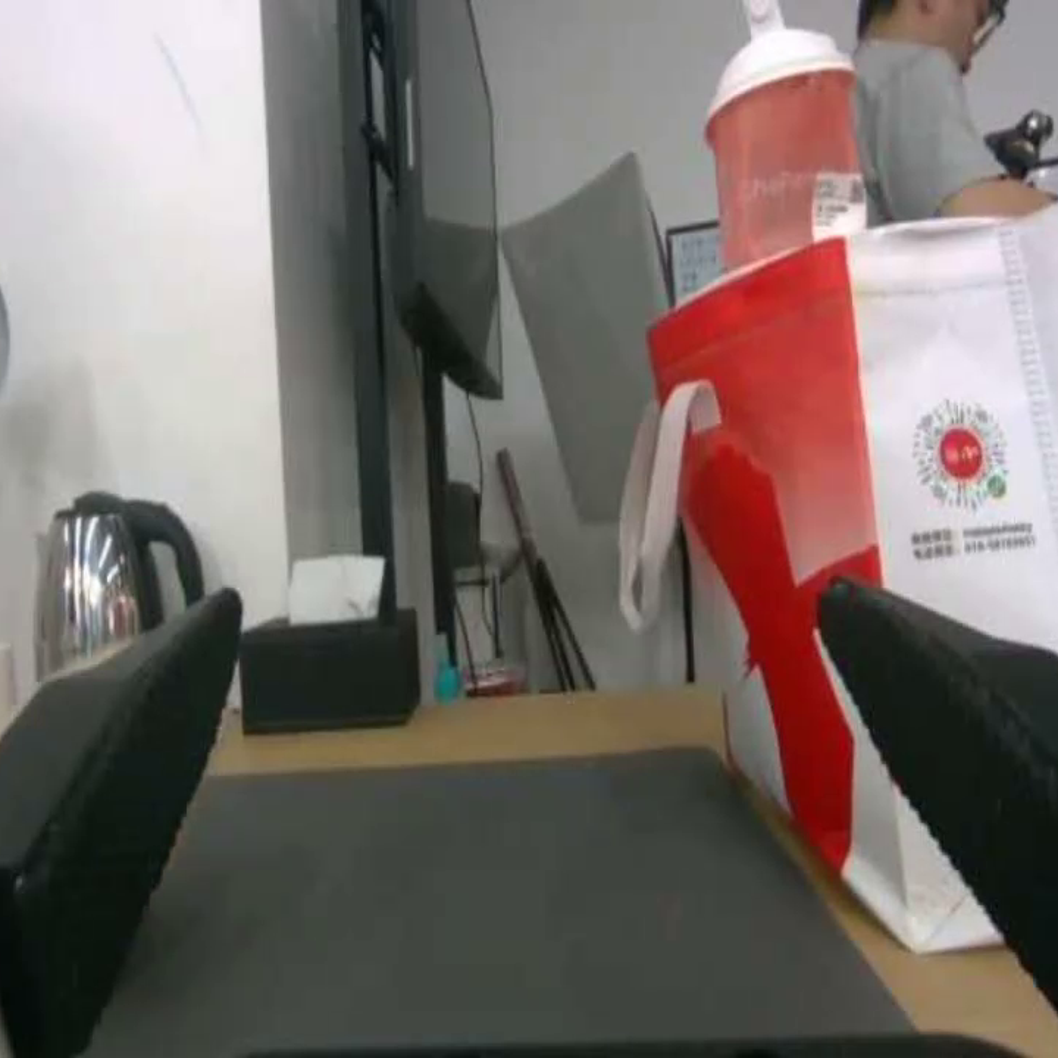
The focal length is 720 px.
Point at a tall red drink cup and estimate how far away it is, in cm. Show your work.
Position in the image: (785, 146)
Edges: (706, 139), (853, 126)
Size in the image = sqrt((853 - 706)^2 + (139 - 126)^2) = 148 px
Actual size ≈ 8.5 cm
Depth = focal length * actual size / size in the image = 720 * 8.5 / 148 = 41.4 cm
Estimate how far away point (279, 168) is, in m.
0.992
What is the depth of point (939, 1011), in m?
0.324
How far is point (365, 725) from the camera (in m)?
0.853
